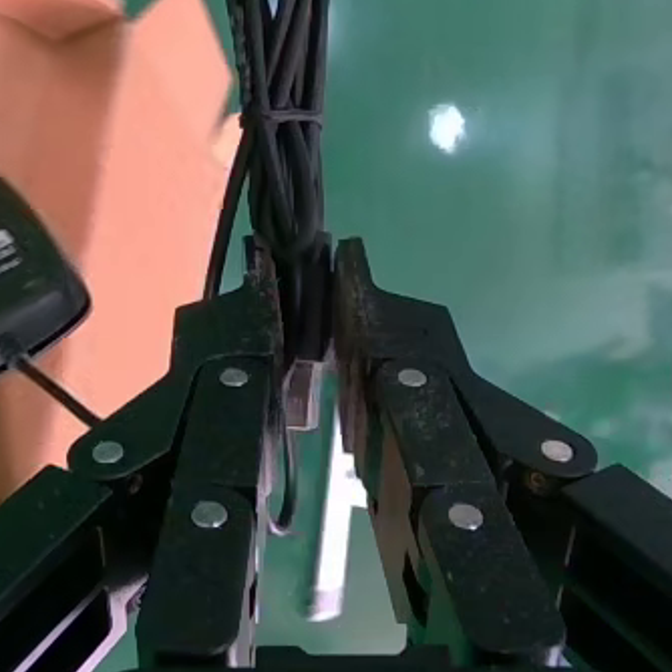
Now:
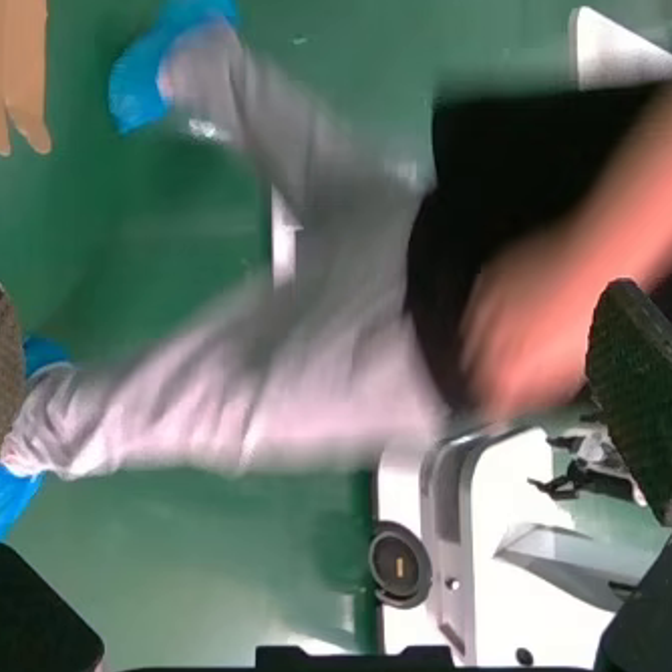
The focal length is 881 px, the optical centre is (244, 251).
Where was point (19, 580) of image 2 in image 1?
on the gripper
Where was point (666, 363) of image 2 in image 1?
on the gripper
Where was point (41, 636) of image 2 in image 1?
on the gripper
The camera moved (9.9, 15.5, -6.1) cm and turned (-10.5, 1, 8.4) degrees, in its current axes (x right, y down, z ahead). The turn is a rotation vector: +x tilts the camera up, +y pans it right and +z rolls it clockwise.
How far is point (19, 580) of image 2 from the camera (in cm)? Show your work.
Same point in image 1: it moves with the camera, so can't triangulate
Depth ≈ 8.1 cm
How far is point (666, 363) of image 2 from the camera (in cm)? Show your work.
Same point in image 1: it moves with the camera, so can't triangulate
Depth ≈ 12.1 cm
